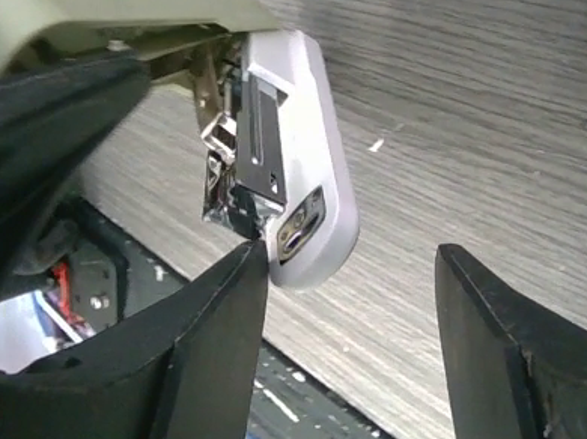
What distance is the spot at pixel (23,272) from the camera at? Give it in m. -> The spot at pixel (23,272) lies at roughly 0.400 meters from the camera.
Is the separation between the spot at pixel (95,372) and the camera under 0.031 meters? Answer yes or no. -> no
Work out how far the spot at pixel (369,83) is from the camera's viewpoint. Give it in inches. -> The distance from the camera to the spot at pixel (369,83) is 8.0 inches.
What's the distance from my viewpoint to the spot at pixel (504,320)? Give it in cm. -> Measured from the camera, the spot at pixel (504,320) is 9.1 centimeters away.
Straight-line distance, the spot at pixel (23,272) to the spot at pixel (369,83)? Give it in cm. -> The distance from the spot at pixel (23,272) to the spot at pixel (369,83) is 29.1 centimeters.
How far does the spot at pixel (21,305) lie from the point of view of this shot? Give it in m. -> The distance between the lens and the spot at pixel (21,305) is 0.532 meters.
